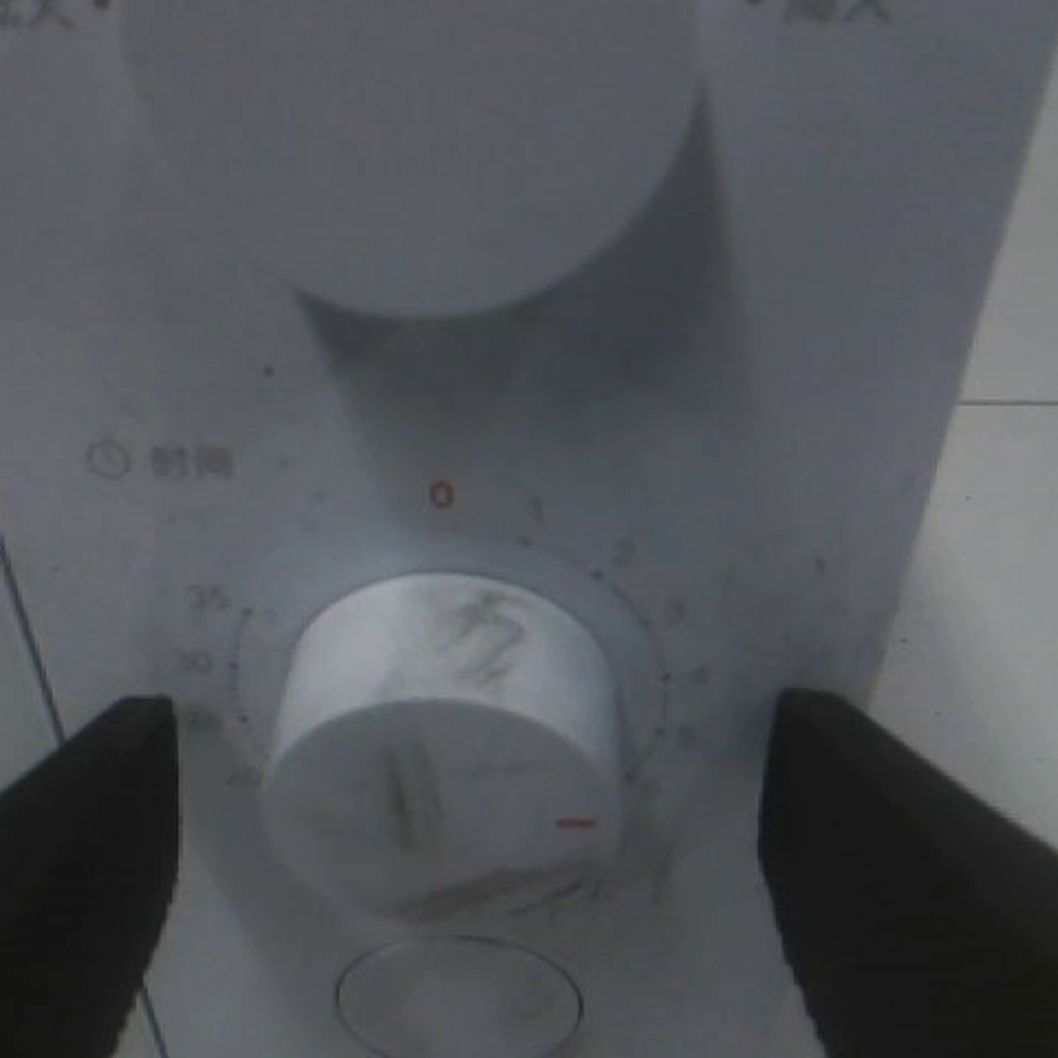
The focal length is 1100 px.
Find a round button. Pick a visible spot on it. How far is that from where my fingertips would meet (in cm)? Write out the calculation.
Where the fingertips would meet: at (472, 771), depth ≈ 12.0 cm
Round button: at (461, 1006), depth ≈ 15.8 cm
Ahead = object depth - fingertip depth = 15.8 - 12.0 = 3.8 cm
Right of the fingertips ≈ -0.2 cm
Down from the fingertips ≈ 4.3 cm
Distance = √(ahead² + right² + down²) = √(3.8² + (-0.2)² + 4.3²) = 5.7 cm
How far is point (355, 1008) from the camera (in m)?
0.159
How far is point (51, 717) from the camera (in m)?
0.128
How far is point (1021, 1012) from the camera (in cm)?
7.2
